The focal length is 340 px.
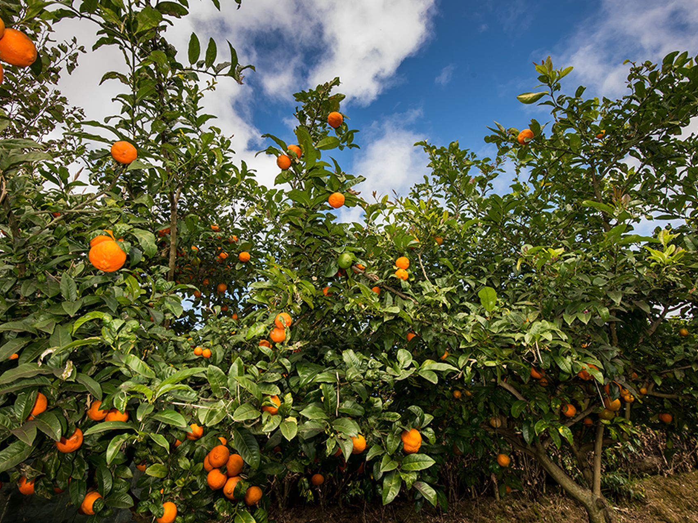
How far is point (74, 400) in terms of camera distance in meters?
1.07

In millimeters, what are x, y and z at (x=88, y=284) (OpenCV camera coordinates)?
(-889, 77, 1158)

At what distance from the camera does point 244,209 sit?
2793 millimetres

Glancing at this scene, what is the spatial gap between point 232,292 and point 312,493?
71.8 inches

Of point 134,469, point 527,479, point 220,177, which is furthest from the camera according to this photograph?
point 527,479

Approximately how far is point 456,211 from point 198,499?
7.06 feet

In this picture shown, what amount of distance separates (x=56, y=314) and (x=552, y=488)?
416 centimetres

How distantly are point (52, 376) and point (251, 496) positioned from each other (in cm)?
82

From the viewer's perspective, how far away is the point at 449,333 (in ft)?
5.26

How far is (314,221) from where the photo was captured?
1609 millimetres

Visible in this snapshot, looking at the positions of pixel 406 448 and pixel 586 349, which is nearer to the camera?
pixel 406 448

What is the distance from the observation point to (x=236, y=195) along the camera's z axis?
8.64 feet

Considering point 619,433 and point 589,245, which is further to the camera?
point 619,433

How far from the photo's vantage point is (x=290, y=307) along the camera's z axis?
1550 millimetres

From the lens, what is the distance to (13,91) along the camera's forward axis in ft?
5.30

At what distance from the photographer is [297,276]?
1.57m

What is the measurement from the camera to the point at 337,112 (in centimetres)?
178

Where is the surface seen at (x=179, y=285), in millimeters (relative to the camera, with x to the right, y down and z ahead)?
(-733, 104, 1473)

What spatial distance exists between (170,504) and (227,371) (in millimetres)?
465

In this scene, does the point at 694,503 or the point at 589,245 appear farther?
the point at 694,503

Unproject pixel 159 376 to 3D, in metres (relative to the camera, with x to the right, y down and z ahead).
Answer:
(-0.63, 0.38, 1.13)

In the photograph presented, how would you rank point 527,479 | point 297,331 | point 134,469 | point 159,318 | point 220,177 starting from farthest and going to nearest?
point 527,479 → point 134,469 → point 220,177 → point 297,331 → point 159,318

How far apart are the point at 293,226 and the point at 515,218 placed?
56.7 inches
